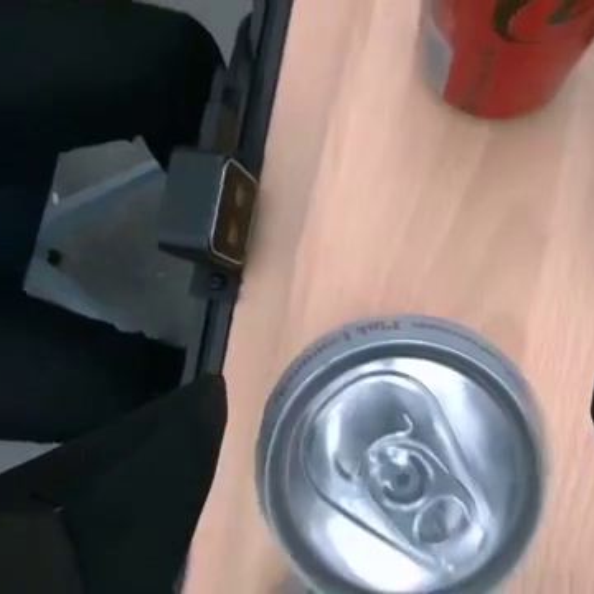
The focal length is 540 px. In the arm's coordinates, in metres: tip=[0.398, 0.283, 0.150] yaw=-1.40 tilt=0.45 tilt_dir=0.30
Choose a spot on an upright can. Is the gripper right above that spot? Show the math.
Upright can: pixel (401, 471)
Spot straight below the gripper: (416, 391)
Error right in the picture ≈ -0.003 m
Error up in the picture ≈ -0.015 m
Picture right, in the arm's axes = (cos(yaw), sin(yaw)) = (cos(-1.40), sin(-1.40)) = (0.170, -0.985)
Picture up, in the arm's axes = (-sin(yaw), cos(yaw)) = (0.985, 0.170)
Move = error right * picture right + error up * picture up = -0.003 * (0.170, -0.985) + (-0.015) * (0.985, 0.170) = (-0.015, 0.000) m
Target = tip + move = (0.398, 0.283) + (-0.015, 0.000) = (0.383, 0.283) m
Distance to move = sqrt((-0.015)^2 + 0.000^2) = 0.015 m
Lined up (within 0.02 m)? 0.015 < 0.02, so yes
